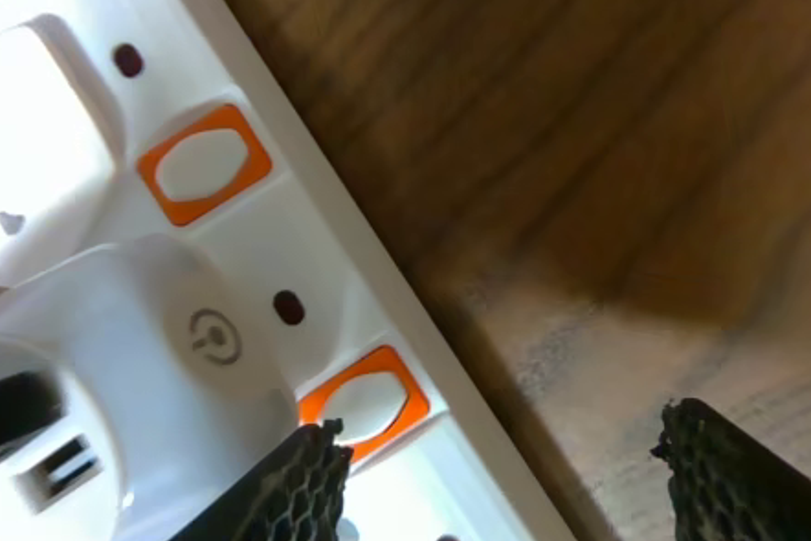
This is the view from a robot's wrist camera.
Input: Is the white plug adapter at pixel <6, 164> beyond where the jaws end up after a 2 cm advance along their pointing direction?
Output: Yep.
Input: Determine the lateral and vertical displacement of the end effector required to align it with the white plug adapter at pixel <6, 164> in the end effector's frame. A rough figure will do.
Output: 9 cm to the left, 4 cm up.
